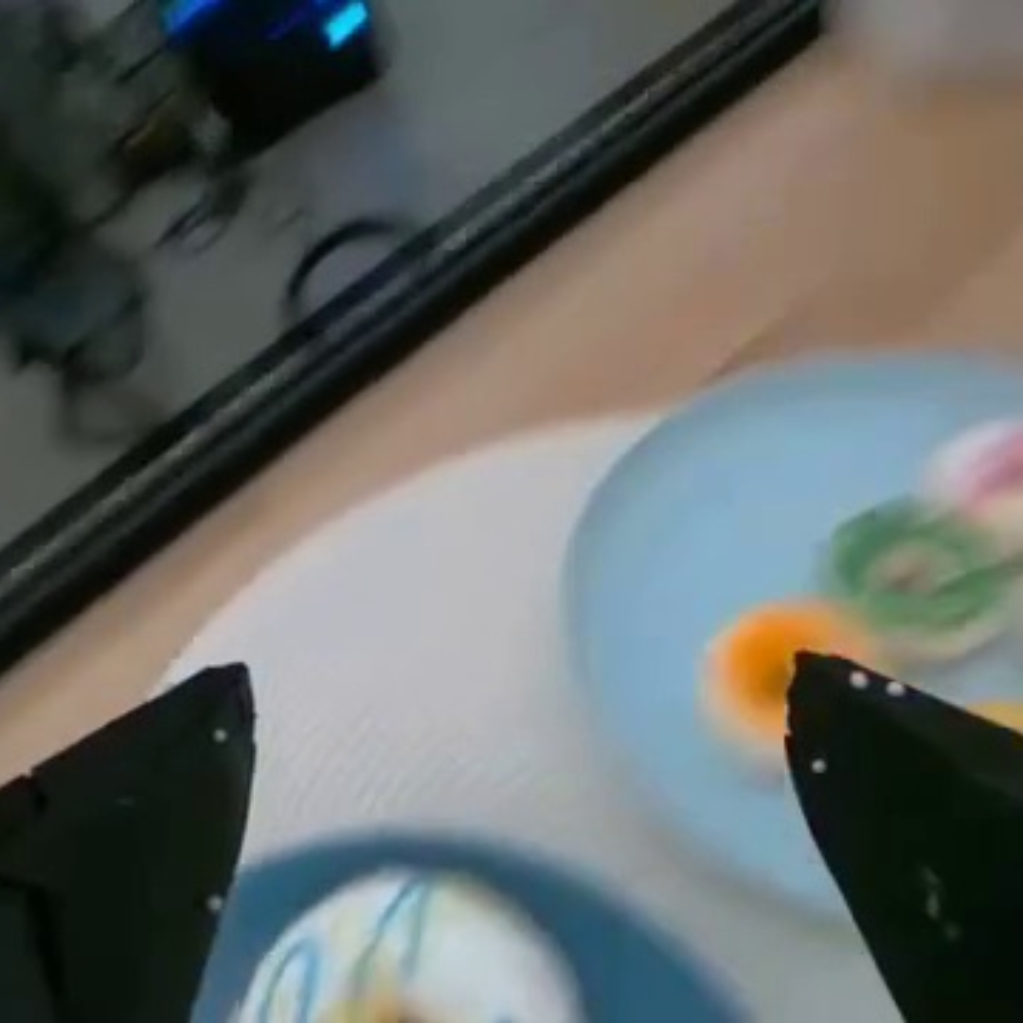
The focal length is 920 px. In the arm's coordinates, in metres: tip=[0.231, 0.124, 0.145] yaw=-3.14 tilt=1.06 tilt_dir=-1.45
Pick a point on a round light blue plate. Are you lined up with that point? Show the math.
Round light blue plate: at (637, 978)
Spot straight below the gripper: (599, 981)
Gap right in the picture: about 0.009 m
Gap up in the picture: about 0.001 m
Picture right, in the arm's axes = (cos(yaw), sin(yaw)) = (cos(-3.14), sin(-3.14)) = (-1.000, -0.002)
Picture up, in the arm's axes = (-sin(yaw), cos(yaw)) = (0.002, -1.000)
Move = gap right * picture right + gap up * picture up = 0.009 * (-1.000, -0.002) + 0.001 * (0.002, -1.000) = (-0.009, -0.001) m
Goal = tip + move = (0.231, 0.124) + (-0.009, -0.001) = (0.222, 0.123) m
Distance to move = sqrt((-0.009)^2 + (-0.001)^2) = 0.009 m
Lined up (within 0.02 m)? 0.009 < 0.02, so yes
